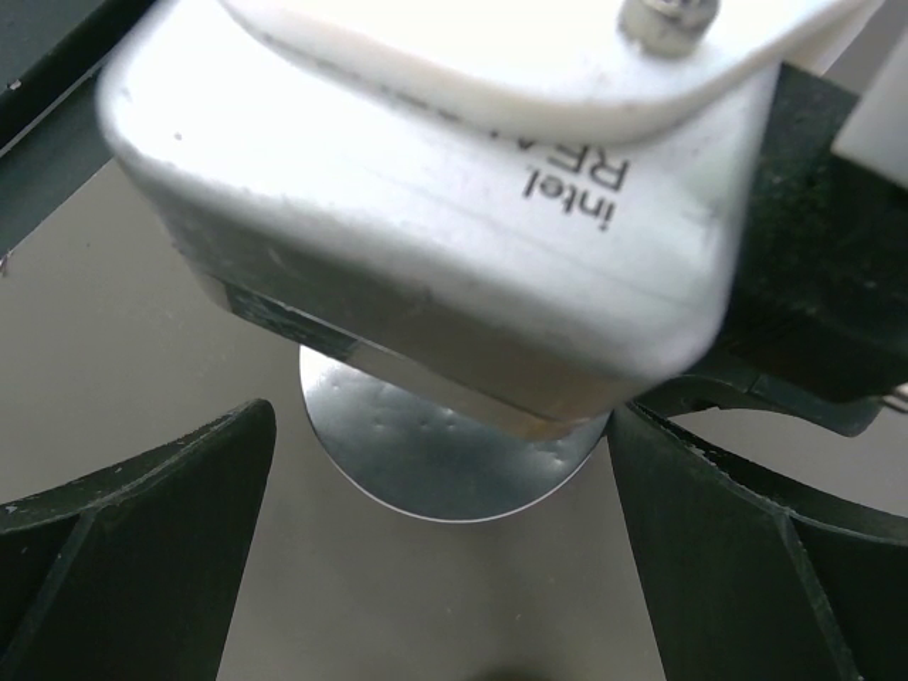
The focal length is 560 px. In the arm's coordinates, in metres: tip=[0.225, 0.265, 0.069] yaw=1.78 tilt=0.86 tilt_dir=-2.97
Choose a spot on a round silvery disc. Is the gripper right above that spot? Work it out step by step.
Round silvery disc: pixel (430, 461)
Going straight down, the gripper lands at: (440, 420)
Gap right in the picture ≈ -0.003 m
Gap up in the picture ≈ -0.009 m
Picture right, in the arm's axes = (cos(yaw), sin(yaw)) = (cos(1.78), sin(1.78)) = (-0.208, 0.978)
Picture up, in the arm's axes = (-sin(yaw), cos(yaw)) = (-0.978, -0.208)
Move = gap right × picture right + gap up × picture up = -0.003 × (-0.208, 0.978) + (-0.009) × (-0.978, -0.208) = (0.009, -0.001) m
New position = tip + move = (0.225, 0.265) + (0.009, -0.001) = (0.234, 0.264) m
Length of the move = √(0.009² + (-0.001)²) = 0.009 m
Lined up (within 0.02 m)? 0.009 < 0.02, so yes
